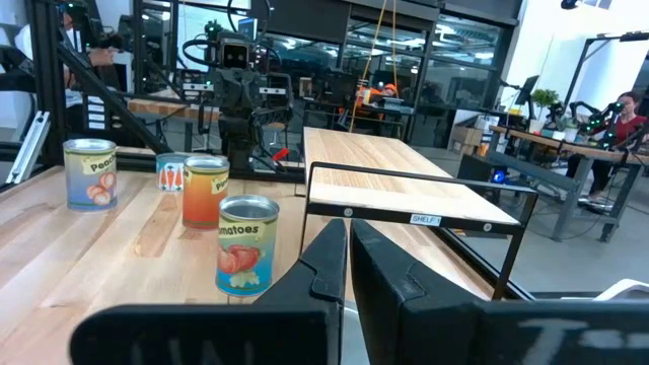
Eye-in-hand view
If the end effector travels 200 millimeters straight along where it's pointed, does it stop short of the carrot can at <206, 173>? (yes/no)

yes

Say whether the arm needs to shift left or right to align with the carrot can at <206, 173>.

left

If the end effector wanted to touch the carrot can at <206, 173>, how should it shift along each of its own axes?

176 millimeters left, then 97 millimeters down, then 348 millimeters forward

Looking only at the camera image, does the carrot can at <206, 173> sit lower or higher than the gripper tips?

higher

